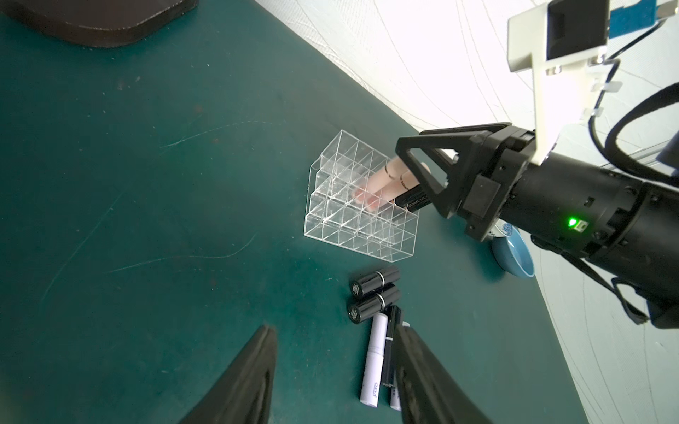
Prompt: what is distance of pixel (124, 235) to the camera
Report lengths in metres.
Response: About 0.175 m

Prompt: what is distance of pixel (84, 18) to the camera
Report lengths in metres.
Response: About 0.197 m

Prompt: what is distance of pixel (373, 336) to the camera
Report lengths in metres.
Response: About 0.258 m

Prompt: what is distance of pixel (475, 399) to the camera
Report lengths in metres.
Response: About 0.330 m

Prompt: what is distance of pixel (225, 355) to the camera
Report lengths in metres.
Response: About 0.183 m

Prompt: what is distance of pixel (237, 223) to the camera
Report lengths in metres.
Response: About 0.228 m

Prompt: distance from pixel (84, 18) to pixel (225, 355)? Report lengths in metres.
Response: About 0.284 m

Prompt: does the camera sit more than 0.4 m from pixel (100, 39)
Response: No

